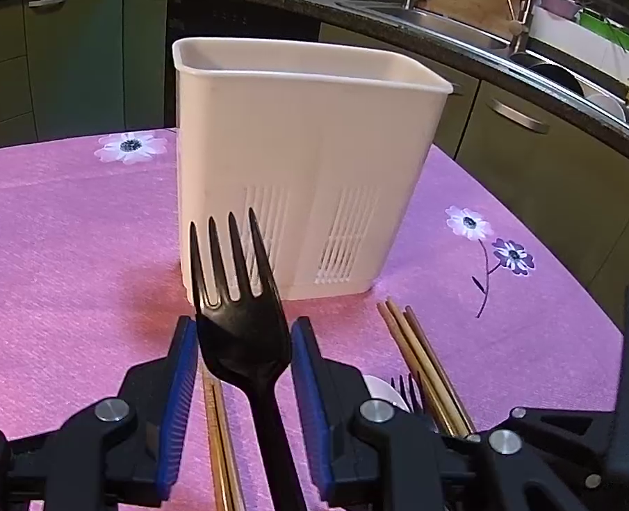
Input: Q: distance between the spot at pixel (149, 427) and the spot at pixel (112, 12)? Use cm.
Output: around 166.3 cm
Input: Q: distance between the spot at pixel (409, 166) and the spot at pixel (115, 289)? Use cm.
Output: around 20.2 cm
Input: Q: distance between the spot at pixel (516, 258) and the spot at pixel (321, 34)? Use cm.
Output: around 77.6 cm
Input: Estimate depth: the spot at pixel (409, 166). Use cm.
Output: around 23.3 cm
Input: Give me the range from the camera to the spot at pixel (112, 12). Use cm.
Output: around 126.7 cm
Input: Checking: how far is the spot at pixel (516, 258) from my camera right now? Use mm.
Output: around 382 mm
